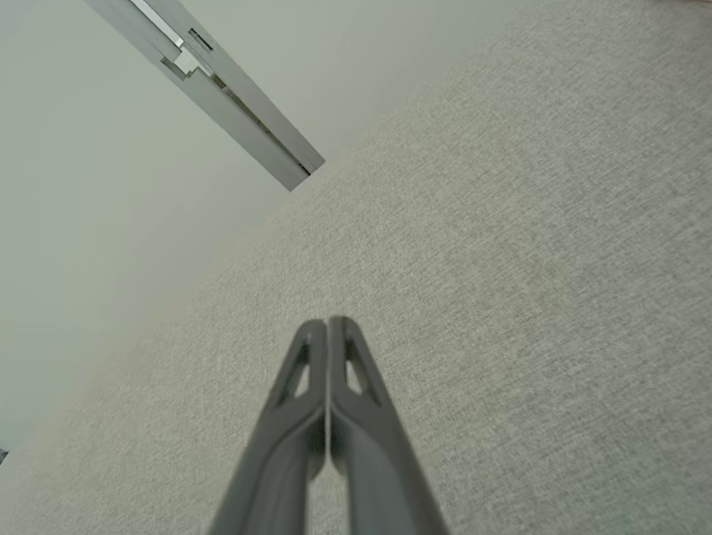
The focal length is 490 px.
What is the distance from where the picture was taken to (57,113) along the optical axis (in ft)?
2.151

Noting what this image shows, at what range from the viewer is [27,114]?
0.649 m

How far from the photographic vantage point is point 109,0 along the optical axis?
23.20 inches

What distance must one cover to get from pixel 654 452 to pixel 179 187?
72.2cm

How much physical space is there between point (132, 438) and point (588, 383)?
12.00 inches

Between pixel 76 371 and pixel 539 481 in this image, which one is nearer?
pixel 539 481

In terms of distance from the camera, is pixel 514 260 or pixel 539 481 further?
pixel 514 260

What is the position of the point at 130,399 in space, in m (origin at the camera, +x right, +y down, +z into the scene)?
(-0.183, 0.107, 0.379)

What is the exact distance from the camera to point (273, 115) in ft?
2.309

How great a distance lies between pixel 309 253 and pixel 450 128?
0.386 feet

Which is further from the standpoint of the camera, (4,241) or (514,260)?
(4,241)

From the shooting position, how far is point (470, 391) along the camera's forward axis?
190mm

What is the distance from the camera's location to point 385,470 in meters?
0.067

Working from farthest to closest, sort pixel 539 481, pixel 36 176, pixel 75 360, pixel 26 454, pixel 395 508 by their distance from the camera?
pixel 75 360
pixel 36 176
pixel 26 454
pixel 539 481
pixel 395 508

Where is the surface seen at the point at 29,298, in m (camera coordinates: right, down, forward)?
(-0.593, 0.056, 0.835)

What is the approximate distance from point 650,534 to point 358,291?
165 millimetres

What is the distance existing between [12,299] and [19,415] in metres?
0.359

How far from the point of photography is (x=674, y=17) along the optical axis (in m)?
0.246

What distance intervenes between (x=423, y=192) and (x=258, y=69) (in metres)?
0.469

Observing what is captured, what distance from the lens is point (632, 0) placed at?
277 millimetres

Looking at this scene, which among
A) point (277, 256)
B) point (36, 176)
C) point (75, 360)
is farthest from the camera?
point (75, 360)

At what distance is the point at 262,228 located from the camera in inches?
16.40

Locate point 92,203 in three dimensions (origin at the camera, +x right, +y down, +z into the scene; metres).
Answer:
(-0.414, -0.102, 0.742)
